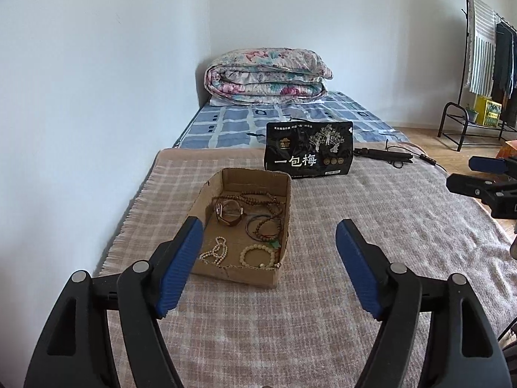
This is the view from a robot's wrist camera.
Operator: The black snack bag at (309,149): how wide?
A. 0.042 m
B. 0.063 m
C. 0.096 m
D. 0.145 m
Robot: D. 0.145 m
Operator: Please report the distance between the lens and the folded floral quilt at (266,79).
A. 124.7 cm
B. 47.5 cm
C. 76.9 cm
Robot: A. 124.7 cm
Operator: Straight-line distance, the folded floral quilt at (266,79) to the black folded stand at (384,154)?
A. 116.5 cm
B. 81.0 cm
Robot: B. 81.0 cm
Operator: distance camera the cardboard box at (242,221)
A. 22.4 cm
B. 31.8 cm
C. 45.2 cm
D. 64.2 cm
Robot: C. 45.2 cm
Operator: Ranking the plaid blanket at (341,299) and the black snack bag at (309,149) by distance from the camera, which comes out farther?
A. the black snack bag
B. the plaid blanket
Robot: A. the black snack bag
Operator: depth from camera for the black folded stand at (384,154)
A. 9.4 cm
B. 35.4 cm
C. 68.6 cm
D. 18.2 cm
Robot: C. 68.6 cm
